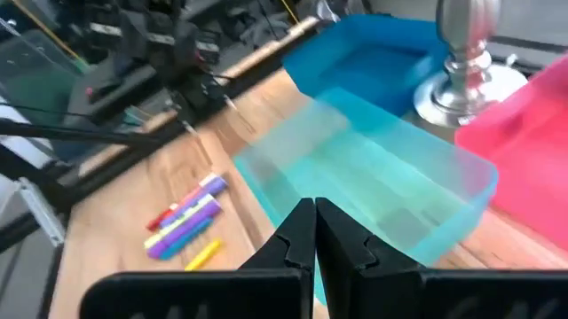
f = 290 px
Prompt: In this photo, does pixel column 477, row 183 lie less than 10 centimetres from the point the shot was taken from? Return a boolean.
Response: false

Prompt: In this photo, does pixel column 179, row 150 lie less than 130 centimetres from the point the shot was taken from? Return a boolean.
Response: true

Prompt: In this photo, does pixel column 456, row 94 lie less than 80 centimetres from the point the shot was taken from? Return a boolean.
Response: true

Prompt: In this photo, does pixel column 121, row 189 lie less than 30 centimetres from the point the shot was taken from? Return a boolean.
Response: false

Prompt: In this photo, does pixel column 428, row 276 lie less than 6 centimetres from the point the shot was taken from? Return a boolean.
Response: true

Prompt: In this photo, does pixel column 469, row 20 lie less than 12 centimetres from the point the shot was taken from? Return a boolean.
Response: false

